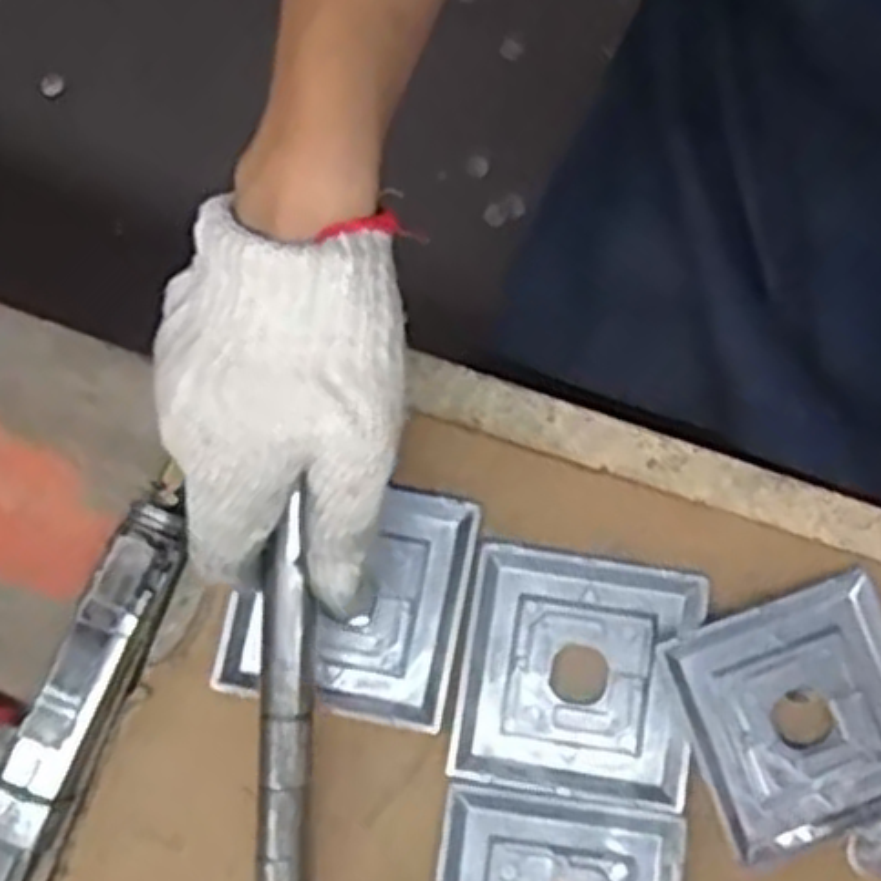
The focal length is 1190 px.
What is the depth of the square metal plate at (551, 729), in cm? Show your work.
Edges: (598, 559), (563, 795)
Physical size: about 9.3 cm
Size in pixels = sqrt((598 - 563)^2 + (795 - 559)^2) = 239 px
Distance = focal length * physical size / size in pixels = 1190 * 9.3 / 239 = 46.3 cm
